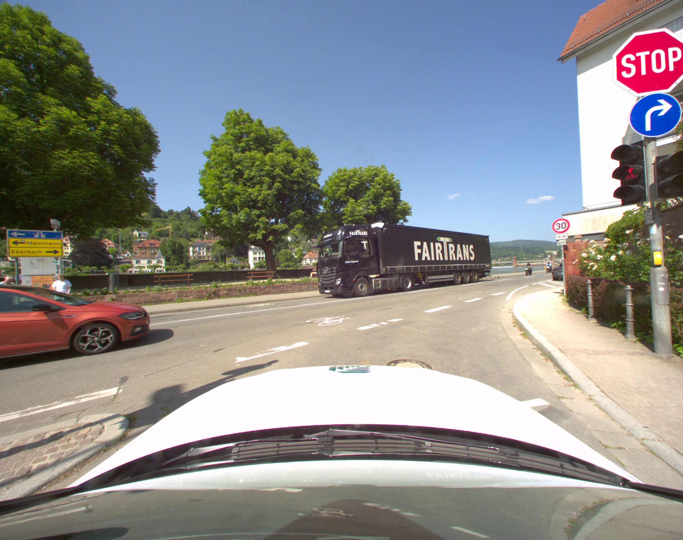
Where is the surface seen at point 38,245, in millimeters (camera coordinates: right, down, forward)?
(-13034, -976, 10831)

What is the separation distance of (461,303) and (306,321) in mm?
6118

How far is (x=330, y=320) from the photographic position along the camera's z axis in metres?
7.43

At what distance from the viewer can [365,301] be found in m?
11.1

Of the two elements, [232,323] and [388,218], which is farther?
[388,218]

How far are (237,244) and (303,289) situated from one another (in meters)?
11.8

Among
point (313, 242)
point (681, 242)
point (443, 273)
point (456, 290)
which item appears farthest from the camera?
point (313, 242)

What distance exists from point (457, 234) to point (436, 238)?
121 inches

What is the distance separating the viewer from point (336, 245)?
15.4m

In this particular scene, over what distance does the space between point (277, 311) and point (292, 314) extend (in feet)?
3.08

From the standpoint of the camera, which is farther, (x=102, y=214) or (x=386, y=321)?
(x=102, y=214)

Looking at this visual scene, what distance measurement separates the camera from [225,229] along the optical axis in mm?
21120

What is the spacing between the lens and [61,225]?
15.9 metres

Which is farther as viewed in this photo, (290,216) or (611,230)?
(290,216)

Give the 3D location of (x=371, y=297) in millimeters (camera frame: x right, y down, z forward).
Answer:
(1227, 1413, 12519)

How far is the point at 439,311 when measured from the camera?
841 cm

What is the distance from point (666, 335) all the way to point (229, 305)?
13.7 metres

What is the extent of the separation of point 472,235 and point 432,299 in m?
12.5

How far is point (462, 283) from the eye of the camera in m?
20.0

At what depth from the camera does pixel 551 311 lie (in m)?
6.83

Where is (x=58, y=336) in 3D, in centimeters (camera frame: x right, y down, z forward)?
(-546, 127, 484)

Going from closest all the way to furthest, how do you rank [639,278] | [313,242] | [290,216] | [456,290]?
[639,278], [456,290], [290,216], [313,242]

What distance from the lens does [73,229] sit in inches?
723
